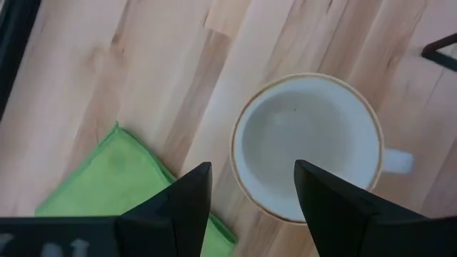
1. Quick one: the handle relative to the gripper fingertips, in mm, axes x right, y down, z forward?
175, 12, 143
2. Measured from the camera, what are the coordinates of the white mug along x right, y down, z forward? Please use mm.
85, -12, 256
